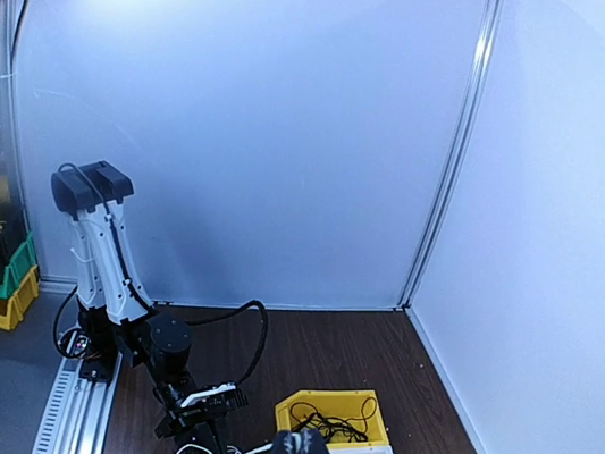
<question>How far is point (362, 92) from where the picture was taken? Reply in plain English.</question>
<answer>Point (362, 92) sits 76.6 centimetres from the camera.</answer>
<question>Depth of point (169, 131) from the viewer? Reply in plain English.</question>
<answer>As far as I can tell, point (169, 131) is 73.7 centimetres from the camera.</answer>
<question>Give me the range from the camera to point (211, 335). Reply in plain English.</question>
<answer>From where the picture was taken, point (211, 335) is about 82.2 centimetres away.</answer>
<question>How far back from the lens is point (191, 397)? Reply in plain English.</question>
<answer>The distance between the camera and point (191, 397) comes out to 44.2 centimetres.</answer>
<question>What distance is point (89, 376) from the camera at? Reply in plain English.</question>
<answer>From where the picture was taken, point (89, 376) is about 63.2 centimetres away.</answer>
<question>What's the distance from my viewpoint to point (254, 47)? Reply in plain English.</question>
<answer>From the lens, point (254, 47) is about 68.5 centimetres away.</answer>
<question>Point (211, 335) from point (254, 47), distance? Reply in plain English.</question>
<answer>In the real scene, point (211, 335) and point (254, 47) are separated by 61.4 centimetres, point to point.</answer>
<question>Given 100 centimetres, is point (477, 317) nearer the camera than that? True or false?</question>
<answer>True.</answer>
